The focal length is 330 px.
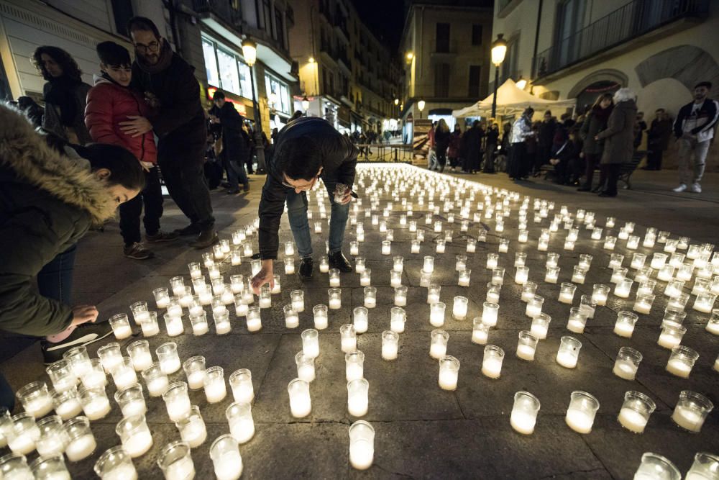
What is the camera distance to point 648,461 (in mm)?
1321

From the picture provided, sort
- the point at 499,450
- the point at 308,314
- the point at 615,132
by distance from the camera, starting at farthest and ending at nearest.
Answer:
1. the point at 615,132
2. the point at 308,314
3. the point at 499,450

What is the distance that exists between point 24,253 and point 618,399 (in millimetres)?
3166

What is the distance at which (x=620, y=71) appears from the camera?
15.2 m

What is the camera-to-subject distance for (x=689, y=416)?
1.66 meters

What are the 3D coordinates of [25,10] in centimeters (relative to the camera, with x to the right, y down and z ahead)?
(-857, -589, 838)

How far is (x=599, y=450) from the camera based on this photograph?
61.6 inches

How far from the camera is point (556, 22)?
1928 centimetres

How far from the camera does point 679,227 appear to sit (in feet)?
17.3

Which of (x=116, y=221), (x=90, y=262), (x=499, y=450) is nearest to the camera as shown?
(x=499, y=450)

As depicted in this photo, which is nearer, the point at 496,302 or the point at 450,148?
the point at 496,302

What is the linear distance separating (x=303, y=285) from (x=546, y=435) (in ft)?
8.04

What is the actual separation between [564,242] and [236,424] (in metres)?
4.89

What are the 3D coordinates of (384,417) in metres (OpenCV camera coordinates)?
(0.13, 0.97, 1.78)

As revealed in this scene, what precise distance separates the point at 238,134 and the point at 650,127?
651 inches

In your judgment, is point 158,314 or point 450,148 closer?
point 158,314

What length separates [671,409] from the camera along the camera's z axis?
1.79 m

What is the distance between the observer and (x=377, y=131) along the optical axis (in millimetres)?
65438

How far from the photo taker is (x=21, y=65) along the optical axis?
8320 mm

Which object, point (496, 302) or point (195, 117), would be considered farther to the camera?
point (195, 117)

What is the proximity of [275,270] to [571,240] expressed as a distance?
13.3ft

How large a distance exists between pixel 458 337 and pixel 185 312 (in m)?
2.41

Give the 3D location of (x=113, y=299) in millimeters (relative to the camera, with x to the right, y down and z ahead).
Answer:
(-2422, 580, 3213)
